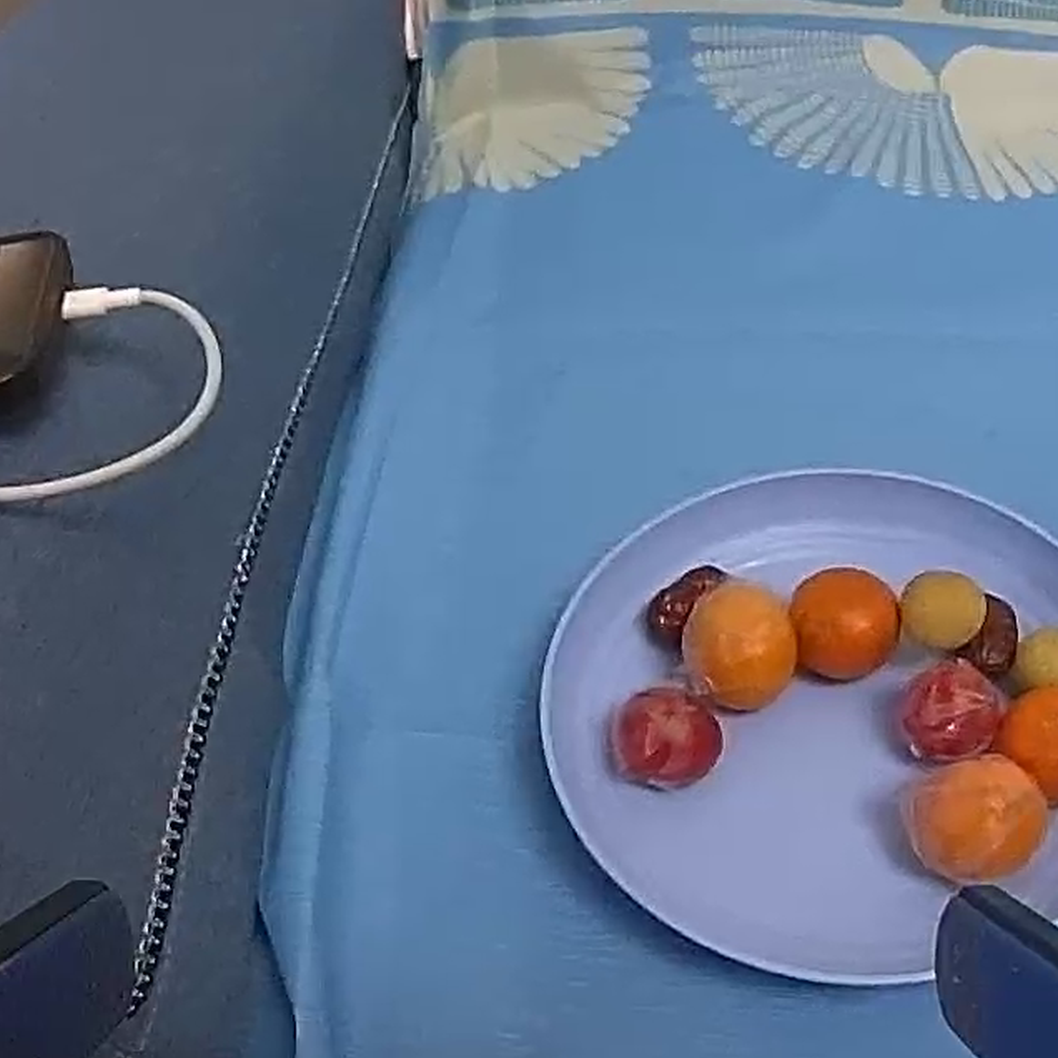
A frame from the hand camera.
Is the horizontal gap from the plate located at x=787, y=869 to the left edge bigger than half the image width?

yes

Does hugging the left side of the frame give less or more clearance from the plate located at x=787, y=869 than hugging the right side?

more

